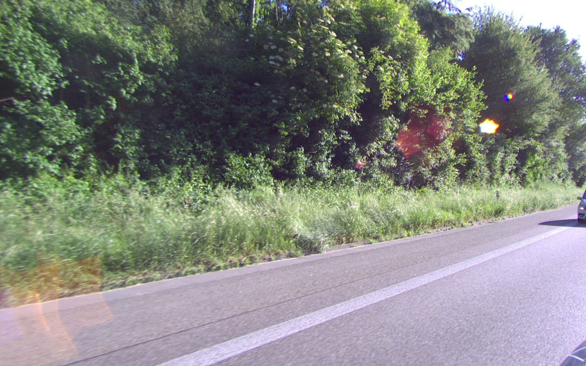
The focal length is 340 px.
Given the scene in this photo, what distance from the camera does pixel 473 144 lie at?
962 inches

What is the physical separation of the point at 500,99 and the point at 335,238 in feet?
97.2

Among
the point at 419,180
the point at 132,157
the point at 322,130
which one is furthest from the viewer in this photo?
the point at 419,180

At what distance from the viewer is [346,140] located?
619 inches

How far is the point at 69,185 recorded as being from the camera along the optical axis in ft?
26.6

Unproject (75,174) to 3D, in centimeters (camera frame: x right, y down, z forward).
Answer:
(-545, -22, 882)

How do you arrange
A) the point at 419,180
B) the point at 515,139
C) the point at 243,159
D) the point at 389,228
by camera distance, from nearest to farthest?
the point at 389,228
the point at 243,159
the point at 419,180
the point at 515,139

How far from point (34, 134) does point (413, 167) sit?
1675 centimetres

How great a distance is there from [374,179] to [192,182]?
820cm

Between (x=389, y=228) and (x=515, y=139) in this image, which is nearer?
(x=389, y=228)

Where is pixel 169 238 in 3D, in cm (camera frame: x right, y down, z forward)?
(-220, 96, 621)

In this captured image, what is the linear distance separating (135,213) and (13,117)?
3.80 m

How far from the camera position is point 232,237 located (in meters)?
6.99

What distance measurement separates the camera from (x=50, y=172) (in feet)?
26.9

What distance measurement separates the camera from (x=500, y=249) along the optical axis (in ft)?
26.8

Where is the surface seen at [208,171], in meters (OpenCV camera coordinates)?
(-2.66, -0.33, 10.93)

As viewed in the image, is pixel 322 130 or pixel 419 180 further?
pixel 419 180

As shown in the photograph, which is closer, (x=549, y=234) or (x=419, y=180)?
(x=549, y=234)

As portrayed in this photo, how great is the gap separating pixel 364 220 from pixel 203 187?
490 cm

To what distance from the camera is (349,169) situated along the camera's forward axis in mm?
14668

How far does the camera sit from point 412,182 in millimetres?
19633

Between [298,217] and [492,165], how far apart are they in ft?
81.0

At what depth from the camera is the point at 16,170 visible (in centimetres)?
788
